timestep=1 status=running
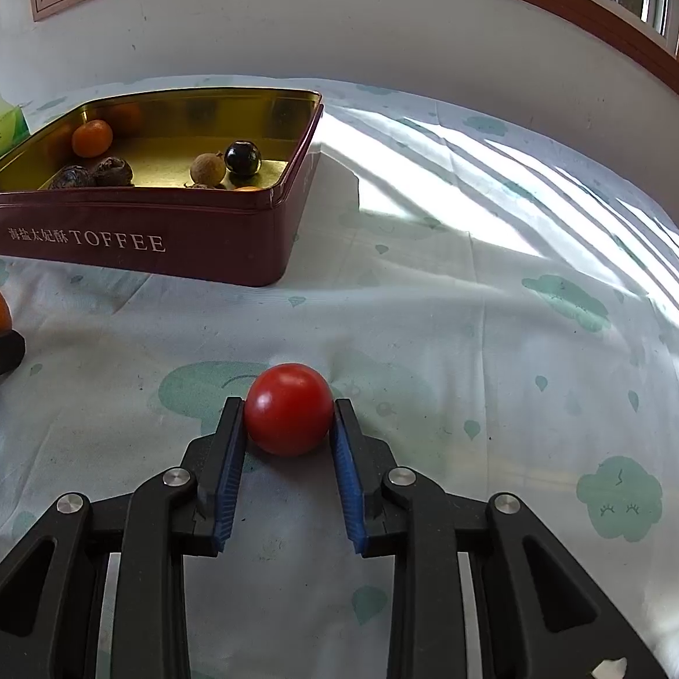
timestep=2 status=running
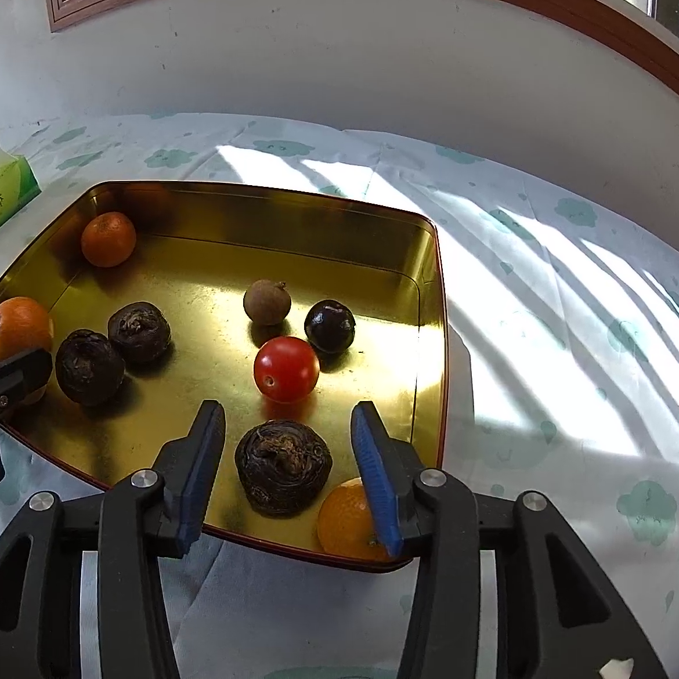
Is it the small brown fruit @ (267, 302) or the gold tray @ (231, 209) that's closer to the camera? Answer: The small brown fruit
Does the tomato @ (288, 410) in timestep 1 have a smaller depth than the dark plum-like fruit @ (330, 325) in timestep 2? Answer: Yes
